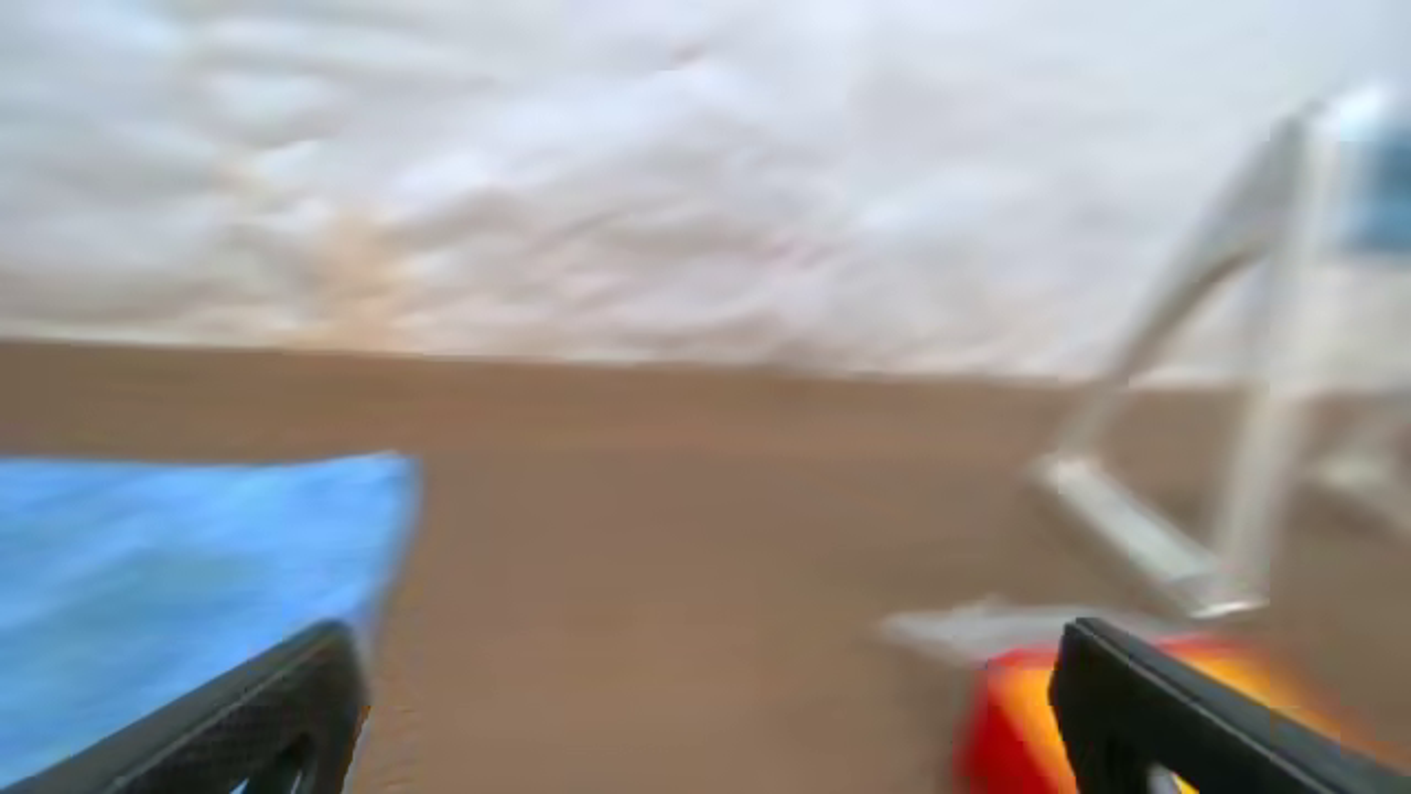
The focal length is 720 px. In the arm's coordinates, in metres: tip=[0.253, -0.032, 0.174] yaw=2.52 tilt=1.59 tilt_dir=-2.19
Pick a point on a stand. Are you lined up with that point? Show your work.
Stand: at (1262, 459)
Going straight down, the gripper lands: below the image
Offset right in the image ≈ 0.306 m
Offset up in the image ≈ 0.281 m
Image right, in the arm's axes = (cos(yaw), sin(yaw)) = (cos(2.52), sin(2.52)) = (-0.813, 0.582)
Image up, in the arm's axes = (-sin(yaw), cos(yaw)) = (-0.582, -0.813)
Move = offset right × image right + offset up × image up = 0.306 × (-0.813, 0.582) + 0.281 × (-0.582, -0.813) = (-0.412, -0.050) m
Goal = tip + move = (0.253, -0.032) + (-0.412, -0.050) = (-0.159, -0.082) m
Length of the move = √((-0.412)² + (-0.050)²) = 0.415 m
Lined up (within 0.02 m)? 0.415 ≥ 0.02, so no
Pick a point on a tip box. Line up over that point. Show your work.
Tip box: at (1019, 717)
Going straight down, the gripper lands: below the image
Offset right in the image ≈ 0.130 m
Offset up in the image ≈ 0.120 m
Image right, in the arm's axes = (cos(yaw), sin(yaw)) = (cos(2.52), sin(2.52)) = (-0.813, 0.582)
Image up, in the arm's axes = (-sin(yaw), cos(yaw)) = (-0.582, -0.813)
Move = offset right × image right + offset up × image up = 0.130 × (-0.813, 0.582) + 0.120 × (-0.582, -0.813) = (-0.176, -0.022) m
Goal = tip + move = (0.253, -0.032) + (-0.176, -0.022) = (0.077, -0.054) m
Length of the move = √((-0.176)² + (-0.022)²) = 0.177 m
Lined up to begin with (within 0.02 m)? 0.177 ≥ 0.02, so no
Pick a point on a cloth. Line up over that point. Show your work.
Cloth: at (153, 576)
Going straight down, the gripper lands: below the image
Offset right in the image ≈ -0.248 m
Offset up in the image ≈ 0.178 m
Image right, in the arm's axes = (cos(yaw), sin(yaw)) = (cos(2.52), sin(2.52)) = (-0.813, 0.582)
Image up, in the arm's axes = (-sin(yaw), cos(yaw)) = (-0.582, -0.813)
Move = offset right × image right + offset up × image up = -0.248 × (-0.813, 0.582) + 0.178 × (-0.582, -0.813) = (0.098, -0.289) m
Goal = tip + move = (0.253, -0.032) + (0.098, -0.289) = (0.351, -0.321) m
Length of the move = √(0.098² + (-0.289)²) = 0.305 m
Lined up to begin with (within 0.02 m)? 0.305 ≥ 0.02, so no
